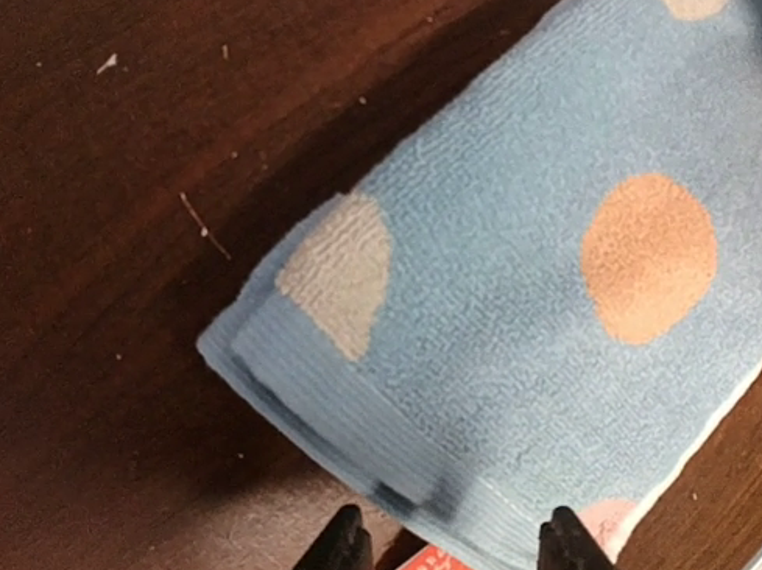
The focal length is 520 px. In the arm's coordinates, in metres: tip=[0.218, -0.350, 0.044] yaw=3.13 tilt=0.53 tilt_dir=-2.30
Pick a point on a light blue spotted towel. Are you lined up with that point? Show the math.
Light blue spotted towel: pixel (507, 330)
Going straight down, the gripper lands at: (425, 492)
Gap right in the picture ~ 0.019 m
Gap up in the picture ~ 0.036 m
Picture right, in the arm's axes = (cos(yaw), sin(yaw)) = (cos(3.13), sin(3.13)) = (-1.000, 0.012)
Picture up, in the arm's axes = (-sin(yaw), cos(yaw)) = (-0.012, -1.000)
Move = gap right * picture right + gap up * picture up = 0.019 * (-1.000, 0.012) + 0.036 * (-0.012, -1.000) = (-0.019, -0.036) m
Target = tip + move = (0.218, -0.350) + (-0.019, -0.036) = (0.199, -0.386) m
Distance to move = sqrt((-0.019)**2 + (-0.036)**2) = 0.041 m
Lined up (within 0.02 m)? 0.041 >= 0.02, so no
